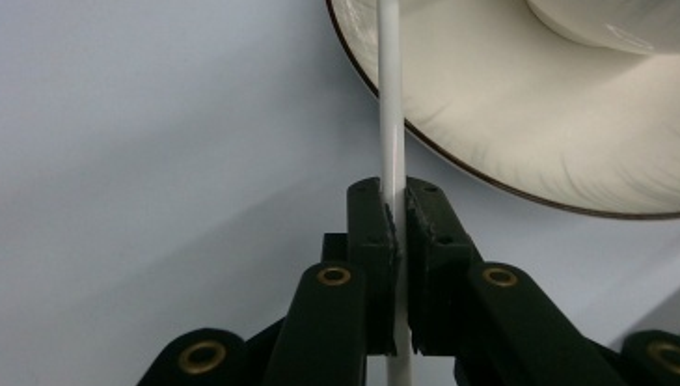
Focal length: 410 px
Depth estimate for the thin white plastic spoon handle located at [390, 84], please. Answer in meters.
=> 0.100 metres
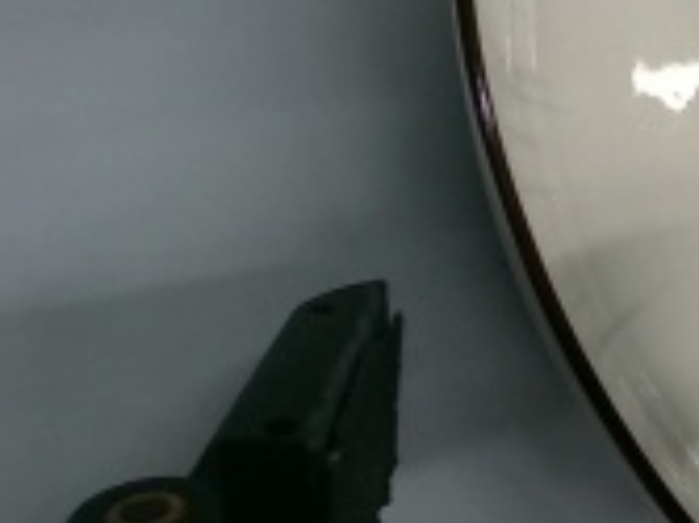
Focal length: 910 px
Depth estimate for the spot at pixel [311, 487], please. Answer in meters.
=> 0.065 metres
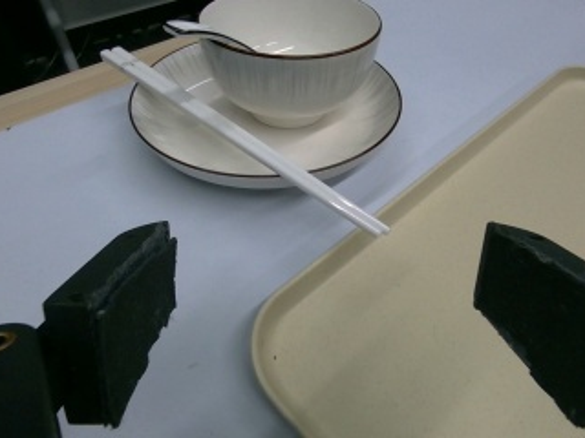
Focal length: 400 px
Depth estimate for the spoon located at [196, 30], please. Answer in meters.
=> 0.196 metres
